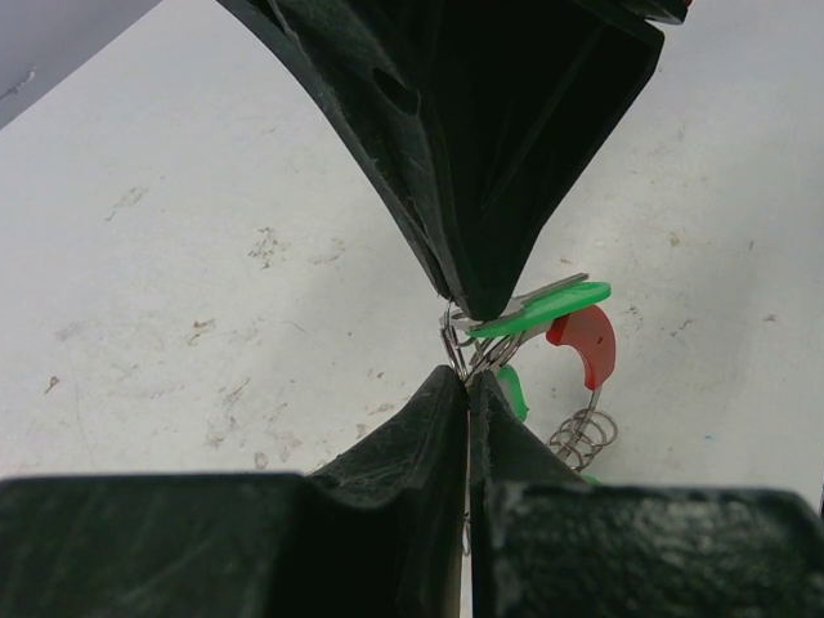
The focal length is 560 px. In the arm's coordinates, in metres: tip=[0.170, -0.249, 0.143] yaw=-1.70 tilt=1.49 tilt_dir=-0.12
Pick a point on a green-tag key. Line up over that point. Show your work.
Green-tag key: at (542, 309)
Going straight down, the gripper lands at: (467, 379)
Error right in the image ≈ 0.021 m
Error up in the image ≈ 0.024 m
Image right, in the arm's axes = (cos(yaw), sin(yaw)) = (cos(-1.70), sin(-1.70)) = (-0.129, -0.992)
Image up, in the arm's axes = (-sin(yaw), cos(yaw)) = (0.992, -0.129)
Move = error right × image right + error up × image up = 0.021 × (-0.129, -0.992) + 0.024 × (0.992, -0.129) = (0.021, -0.024) m
Goal = tip + move = (0.170, -0.249) + (0.021, -0.024) = (0.191, -0.273) m
Length of the move = √(0.021² + (-0.024)²) = 0.032 m
Lined up before the move (within 0.02 m)? 0.032 ≥ 0.02, so no
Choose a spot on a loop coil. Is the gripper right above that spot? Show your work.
Loop coil: at (577, 438)
Going straight down, the gripper lands at: (467, 379)
Error right in the image ≈ 0.032 m
Error up in the image ≈ 0.035 m (measured in the arm's xy plane; from this camera angle, the point appears below the landing spot)
Image right, in the arm's axes = (cos(yaw), sin(yaw)) = (cos(-1.70), sin(-1.70)) = (-0.129, -0.992)
Image up, in the arm's axes = (-sin(yaw), cos(yaw)) = (0.992, -0.129)
Move = error right × image right + error up × image up = 0.032 × (-0.129, -0.992) + 0.035 × (0.992, -0.129) = (0.031, -0.036) m
Goal = tip + move = (0.170, -0.249) + (0.031, -0.036) = (0.201, -0.285) m
Length of the move = √(0.031² + (-0.036)²) = 0.048 m
Lined up (within 0.02 m)? 0.048 ≥ 0.02, so no
